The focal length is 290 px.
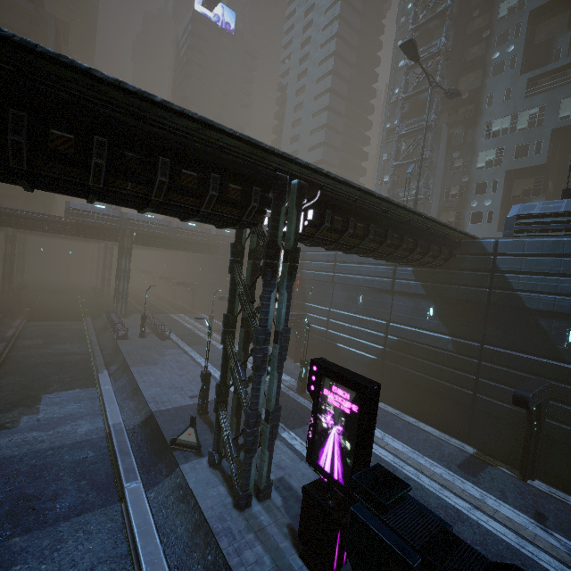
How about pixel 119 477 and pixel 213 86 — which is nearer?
pixel 119 477

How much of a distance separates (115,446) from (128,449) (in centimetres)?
68

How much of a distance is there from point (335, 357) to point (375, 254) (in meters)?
13.2

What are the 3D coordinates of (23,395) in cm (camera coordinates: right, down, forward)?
(-1687, 710, 1839)

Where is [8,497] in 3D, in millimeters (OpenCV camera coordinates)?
(-10666, 8158, 10992)

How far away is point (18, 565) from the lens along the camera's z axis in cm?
873

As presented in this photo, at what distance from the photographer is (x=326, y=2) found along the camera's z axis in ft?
165

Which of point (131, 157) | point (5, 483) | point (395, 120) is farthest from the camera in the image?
point (395, 120)

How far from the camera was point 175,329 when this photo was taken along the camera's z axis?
35.8 m

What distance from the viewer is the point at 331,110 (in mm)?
49750

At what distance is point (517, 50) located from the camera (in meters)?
27.7

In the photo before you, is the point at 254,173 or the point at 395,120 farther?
the point at 395,120

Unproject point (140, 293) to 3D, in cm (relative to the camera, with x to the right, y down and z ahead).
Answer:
(-3317, 194, 6531)

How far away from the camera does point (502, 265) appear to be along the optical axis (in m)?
15.7

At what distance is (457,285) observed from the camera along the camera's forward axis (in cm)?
1753

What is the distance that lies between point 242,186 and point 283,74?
66.1 metres

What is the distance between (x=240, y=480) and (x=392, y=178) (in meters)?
34.7

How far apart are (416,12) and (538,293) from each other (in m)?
38.3

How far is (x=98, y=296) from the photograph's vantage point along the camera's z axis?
5272 cm

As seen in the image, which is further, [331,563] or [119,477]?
[119,477]

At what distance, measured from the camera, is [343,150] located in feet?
171

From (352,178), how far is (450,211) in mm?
25569

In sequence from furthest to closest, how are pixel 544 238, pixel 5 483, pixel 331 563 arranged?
pixel 544 238 → pixel 5 483 → pixel 331 563
